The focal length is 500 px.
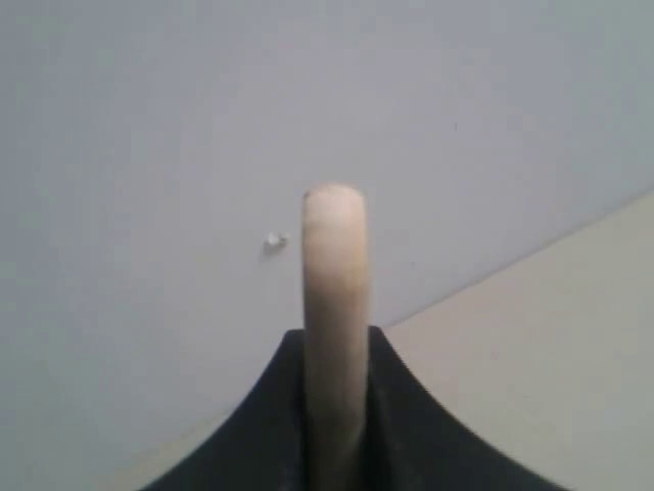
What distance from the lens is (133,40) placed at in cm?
36.4

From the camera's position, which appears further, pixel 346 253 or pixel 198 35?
pixel 198 35

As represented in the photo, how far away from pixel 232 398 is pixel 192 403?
0.042m

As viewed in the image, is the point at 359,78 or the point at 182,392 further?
the point at 182,392

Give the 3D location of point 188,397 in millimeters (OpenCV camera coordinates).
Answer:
(-137, 171, 507)

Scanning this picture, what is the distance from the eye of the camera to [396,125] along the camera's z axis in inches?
14.72

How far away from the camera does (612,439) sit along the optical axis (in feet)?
0.820

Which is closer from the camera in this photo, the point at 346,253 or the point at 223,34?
the point at 346,253

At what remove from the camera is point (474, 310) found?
400 millimetres

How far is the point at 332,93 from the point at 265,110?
53 mm

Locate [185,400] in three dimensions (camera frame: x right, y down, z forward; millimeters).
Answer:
(-140, 174, 509)

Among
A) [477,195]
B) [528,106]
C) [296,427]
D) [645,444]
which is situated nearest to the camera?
[296,427]

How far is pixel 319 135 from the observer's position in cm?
38.3

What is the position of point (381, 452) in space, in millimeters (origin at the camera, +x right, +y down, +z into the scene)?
(8, 34, 76)

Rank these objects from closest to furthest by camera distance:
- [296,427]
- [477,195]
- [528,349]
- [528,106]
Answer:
[296,427]
[528,349]
[528,106]
[477,195]

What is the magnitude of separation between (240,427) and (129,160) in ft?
1.205

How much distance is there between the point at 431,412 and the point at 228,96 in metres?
0.334

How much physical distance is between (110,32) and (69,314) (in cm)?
26.4

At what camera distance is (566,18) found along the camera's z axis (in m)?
0.335

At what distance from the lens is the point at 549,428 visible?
0.277 metres

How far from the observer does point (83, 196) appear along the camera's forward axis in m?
0.423

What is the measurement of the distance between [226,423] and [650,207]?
0.385 metres

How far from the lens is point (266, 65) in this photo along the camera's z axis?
36.4 cm
